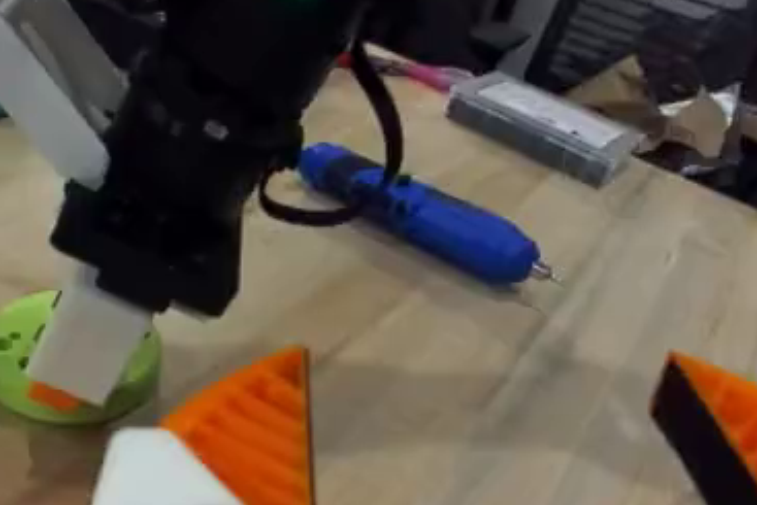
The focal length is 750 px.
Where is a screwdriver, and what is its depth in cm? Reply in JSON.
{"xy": [444, 225], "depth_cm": 55.6}
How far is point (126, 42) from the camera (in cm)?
70.8
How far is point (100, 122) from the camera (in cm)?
28.3
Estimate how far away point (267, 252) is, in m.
0.533
